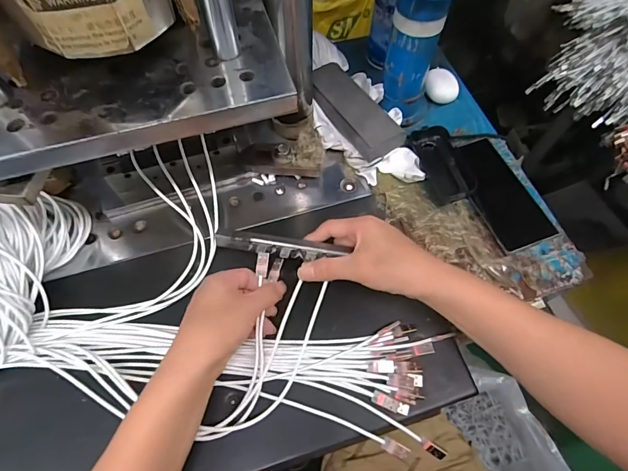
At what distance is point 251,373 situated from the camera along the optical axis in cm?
39.4

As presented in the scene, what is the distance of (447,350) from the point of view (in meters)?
0.410

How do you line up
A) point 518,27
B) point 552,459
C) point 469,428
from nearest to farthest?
point 552,459 < point 469,428 < point 518,27

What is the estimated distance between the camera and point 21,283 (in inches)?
14.98

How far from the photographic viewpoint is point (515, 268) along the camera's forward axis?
451 millimetres

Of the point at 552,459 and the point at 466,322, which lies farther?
the point at 552,459

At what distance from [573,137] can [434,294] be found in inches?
60.58

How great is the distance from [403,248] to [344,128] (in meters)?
0.198

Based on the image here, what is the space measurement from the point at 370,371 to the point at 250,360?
0.126 meters

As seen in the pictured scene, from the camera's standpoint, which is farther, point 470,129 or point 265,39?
point 470,129

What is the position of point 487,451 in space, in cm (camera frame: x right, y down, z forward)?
(43.3, 54.1, 95.6)

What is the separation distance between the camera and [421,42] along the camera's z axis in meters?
0.439

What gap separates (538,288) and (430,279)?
0.169 m

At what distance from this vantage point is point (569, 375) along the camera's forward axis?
324 millimetres

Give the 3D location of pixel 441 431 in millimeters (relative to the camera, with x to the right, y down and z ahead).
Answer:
(176, 269, 525)

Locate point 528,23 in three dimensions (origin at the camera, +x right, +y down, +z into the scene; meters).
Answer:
(0.811, -0.802, 1.442)

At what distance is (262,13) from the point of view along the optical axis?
35.7 cm

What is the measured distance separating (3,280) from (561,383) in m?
0.521

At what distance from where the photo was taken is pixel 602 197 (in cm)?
129.9

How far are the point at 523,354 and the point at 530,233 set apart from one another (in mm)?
180

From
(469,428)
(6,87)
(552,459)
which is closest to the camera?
(6,87)

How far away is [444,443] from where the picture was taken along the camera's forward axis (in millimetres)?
519
